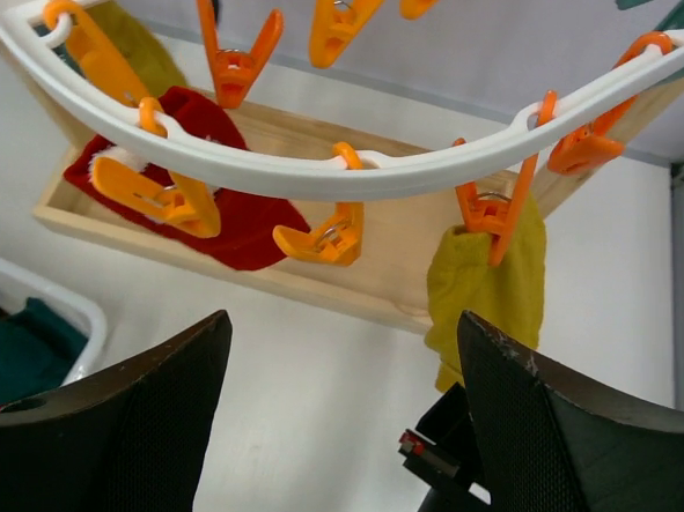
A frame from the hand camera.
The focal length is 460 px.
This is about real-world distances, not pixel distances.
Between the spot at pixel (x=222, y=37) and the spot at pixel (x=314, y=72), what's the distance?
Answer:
approximately 16.4 centimeters
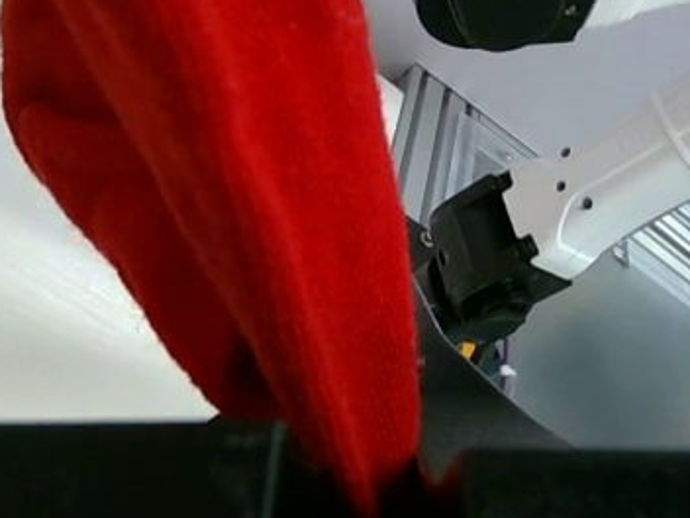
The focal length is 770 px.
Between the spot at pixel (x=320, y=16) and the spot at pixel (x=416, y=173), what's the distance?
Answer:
approximately 62.3 centimeters
